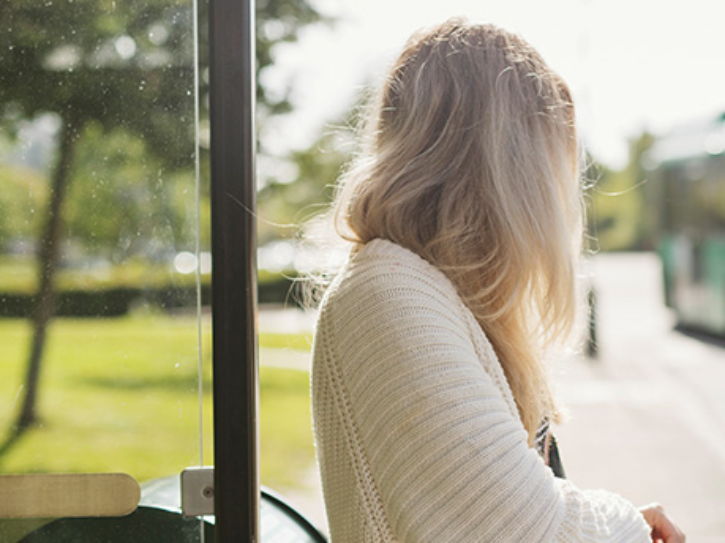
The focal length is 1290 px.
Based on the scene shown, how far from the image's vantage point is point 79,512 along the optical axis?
7.67ft

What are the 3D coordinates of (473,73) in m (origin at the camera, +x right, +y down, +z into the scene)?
(0.16, -0.28, 1.83)

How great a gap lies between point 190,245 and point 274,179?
7728 millimetres

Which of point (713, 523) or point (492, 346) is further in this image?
point (713, 523)

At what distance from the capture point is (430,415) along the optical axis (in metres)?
1.66

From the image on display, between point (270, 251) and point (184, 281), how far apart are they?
3919mm

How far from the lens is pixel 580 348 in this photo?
2.02m

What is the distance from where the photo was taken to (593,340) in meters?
16.5

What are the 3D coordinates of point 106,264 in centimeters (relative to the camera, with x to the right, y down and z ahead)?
(-46, -1, 241)

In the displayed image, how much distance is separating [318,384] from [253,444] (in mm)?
395

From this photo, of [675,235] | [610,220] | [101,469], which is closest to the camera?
[101,469]

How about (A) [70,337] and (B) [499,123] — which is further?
(A) [70,337]

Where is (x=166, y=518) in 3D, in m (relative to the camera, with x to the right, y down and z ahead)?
(-0.33, 0.42, 2.29)

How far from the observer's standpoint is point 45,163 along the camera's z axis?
95.8 inches

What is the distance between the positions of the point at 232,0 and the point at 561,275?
2.32 ft

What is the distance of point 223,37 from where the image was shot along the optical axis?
2092 mm

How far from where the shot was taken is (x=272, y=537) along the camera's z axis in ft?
8.93

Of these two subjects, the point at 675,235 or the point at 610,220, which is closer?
the point at 610,220

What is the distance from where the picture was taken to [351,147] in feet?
7.07

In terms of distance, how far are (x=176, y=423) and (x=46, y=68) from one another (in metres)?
0.69

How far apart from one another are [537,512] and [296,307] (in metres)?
1.28

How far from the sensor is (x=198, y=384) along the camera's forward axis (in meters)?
2.19

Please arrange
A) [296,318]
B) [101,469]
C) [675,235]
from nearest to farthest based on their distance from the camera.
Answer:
[101,469]
[296,318]
[675,235]
